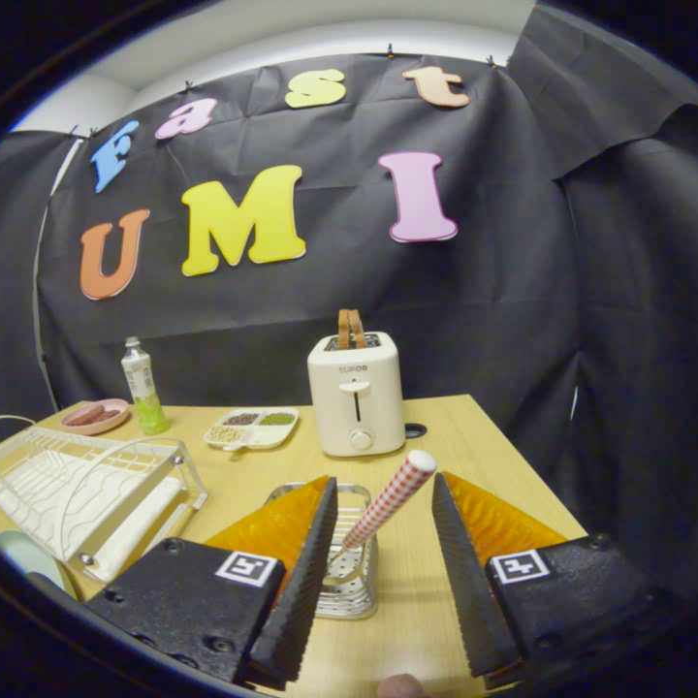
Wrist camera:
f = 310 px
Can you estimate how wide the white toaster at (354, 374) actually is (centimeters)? 11.7 centimeters
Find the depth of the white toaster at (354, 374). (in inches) 15.1 inches
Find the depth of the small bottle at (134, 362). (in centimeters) 44.8 centimeters
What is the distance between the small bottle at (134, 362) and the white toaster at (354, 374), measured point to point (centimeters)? 44.5 centimeters
